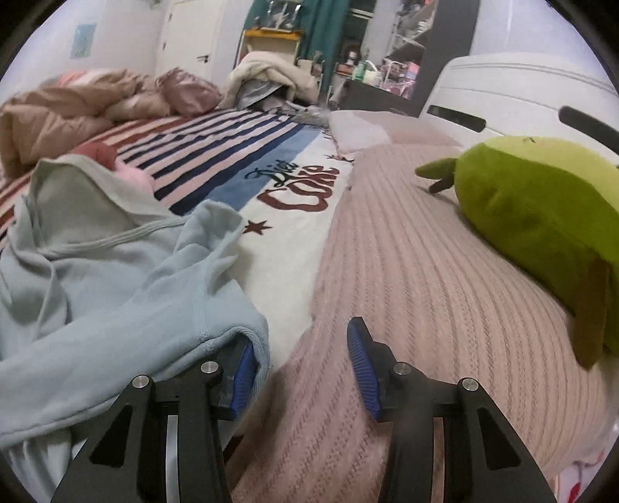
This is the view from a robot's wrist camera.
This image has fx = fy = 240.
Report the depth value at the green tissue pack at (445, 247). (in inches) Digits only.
Not in this picture.
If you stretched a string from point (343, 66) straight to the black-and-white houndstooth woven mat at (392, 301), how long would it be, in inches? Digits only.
No black-and-white houndstooth woven mat visible.
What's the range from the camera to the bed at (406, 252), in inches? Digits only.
6.8
